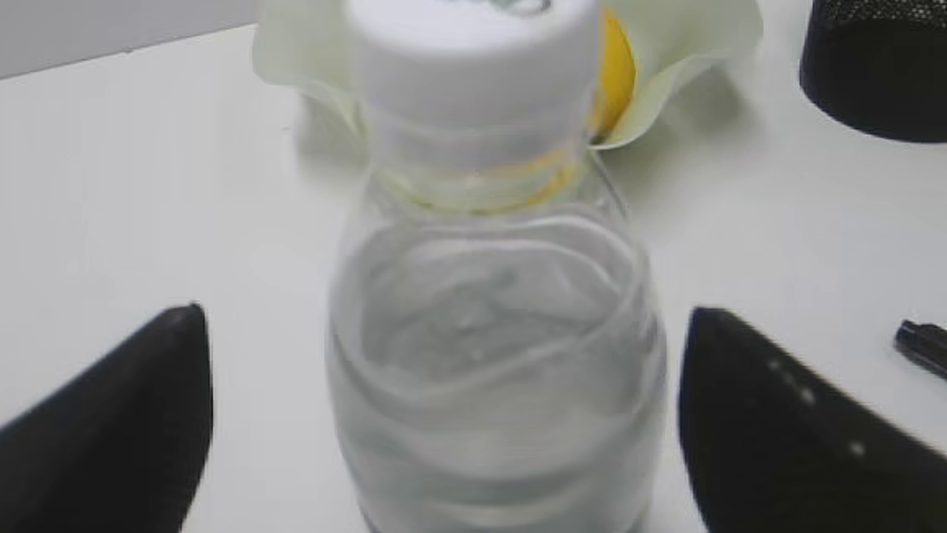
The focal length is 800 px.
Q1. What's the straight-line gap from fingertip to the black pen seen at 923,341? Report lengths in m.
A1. 0.190 m

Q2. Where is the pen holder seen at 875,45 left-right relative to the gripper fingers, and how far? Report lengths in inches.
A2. Right by 6.4 in

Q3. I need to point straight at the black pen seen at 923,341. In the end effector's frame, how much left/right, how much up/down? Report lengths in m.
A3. Right by 0.145 m, down by 0.064 m

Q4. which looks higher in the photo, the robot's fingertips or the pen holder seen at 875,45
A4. The pen holder seen at 875,45

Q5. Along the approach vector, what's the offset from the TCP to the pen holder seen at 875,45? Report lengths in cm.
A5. 19.7 cm

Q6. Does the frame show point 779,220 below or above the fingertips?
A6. Above

